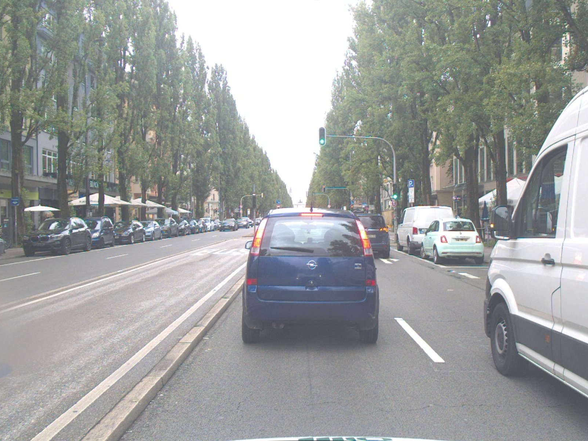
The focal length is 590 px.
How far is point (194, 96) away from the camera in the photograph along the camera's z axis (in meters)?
78.6

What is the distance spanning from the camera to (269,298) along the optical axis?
6.85 meters

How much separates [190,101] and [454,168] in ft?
120

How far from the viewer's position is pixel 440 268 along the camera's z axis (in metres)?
17.9

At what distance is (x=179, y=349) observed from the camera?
6551mm

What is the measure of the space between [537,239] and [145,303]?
22.0ft

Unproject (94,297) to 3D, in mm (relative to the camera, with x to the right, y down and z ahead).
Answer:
(-3621, 1327, 10903)

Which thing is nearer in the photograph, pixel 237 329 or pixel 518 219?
pixel 518 219

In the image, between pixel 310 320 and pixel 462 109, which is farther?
pixel 462 109

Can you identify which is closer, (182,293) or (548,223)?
(548,223)

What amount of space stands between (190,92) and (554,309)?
75.4 meters

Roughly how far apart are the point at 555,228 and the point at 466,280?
9.53 meters

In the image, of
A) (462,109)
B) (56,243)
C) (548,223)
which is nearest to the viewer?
(548,223)

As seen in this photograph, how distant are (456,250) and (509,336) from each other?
45.2 ft

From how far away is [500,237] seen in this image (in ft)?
17.7

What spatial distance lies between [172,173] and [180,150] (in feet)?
21.6

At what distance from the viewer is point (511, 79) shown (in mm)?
18225

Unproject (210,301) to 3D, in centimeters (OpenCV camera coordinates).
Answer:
(-143, 131, 1016)

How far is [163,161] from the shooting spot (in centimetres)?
6261

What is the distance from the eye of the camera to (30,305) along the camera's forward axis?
32.3ft

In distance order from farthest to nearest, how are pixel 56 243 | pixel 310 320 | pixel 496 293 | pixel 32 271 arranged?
pixel 56 243, pixel 32 271, pixel 310 320, pixel 496 293

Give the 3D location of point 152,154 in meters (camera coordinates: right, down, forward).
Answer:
(-14.95, -6.61, 63.27)

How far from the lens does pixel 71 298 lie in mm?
10669
